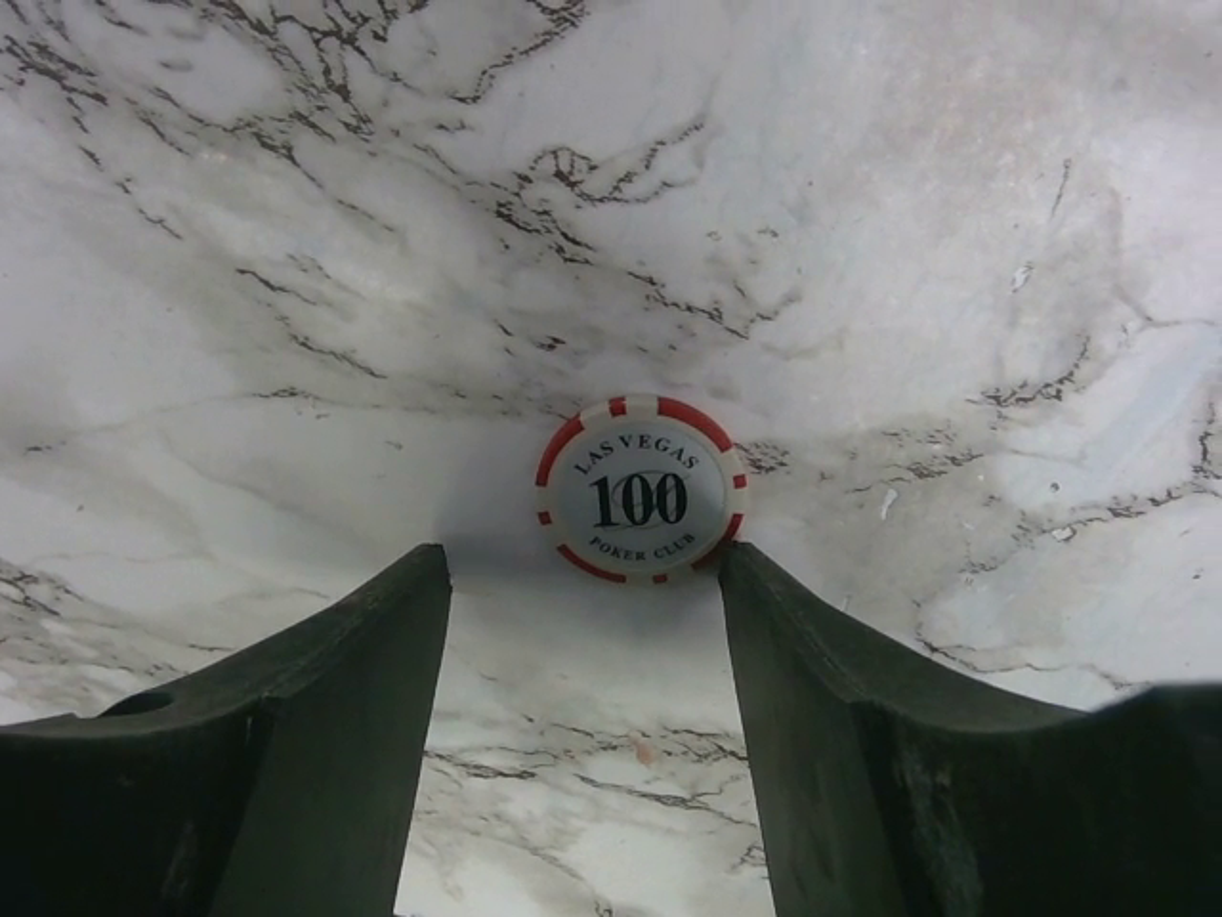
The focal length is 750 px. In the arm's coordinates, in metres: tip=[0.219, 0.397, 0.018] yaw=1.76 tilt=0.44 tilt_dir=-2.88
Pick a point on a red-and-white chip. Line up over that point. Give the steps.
Red-and-white chip: at (642, 478)
Where the gripper would land: (586, 553)
Error right in the picture: about 0.011 m
Error up in the picture: about 0.017 m
Picture right, in the arm's axes = (cos(yaw), sin(yaw)) = (cos(1.76), sin(1.76)) = (-0.188, 0.982)
Picture up, in the arm's axes = (-sin(yaw), cos(yaw)) = (-0.982, -0.188)
Move = error right * picture right + error up * picture up = 0.011 * (-0.188, 0.982) + 0.017 * (-0.982, -0.188) = (-0.019, 0.008) m
Goal = tip + move = (0.219, 0.397) + (-0.019, 0.008) = (0.200, 0.405) m
Length of the move = sqrt((-0.019)^2 + 0.008^2) = 0.021 m
Lined up before moving (within 0.02 m)? 0.021 >= 0.02, so no
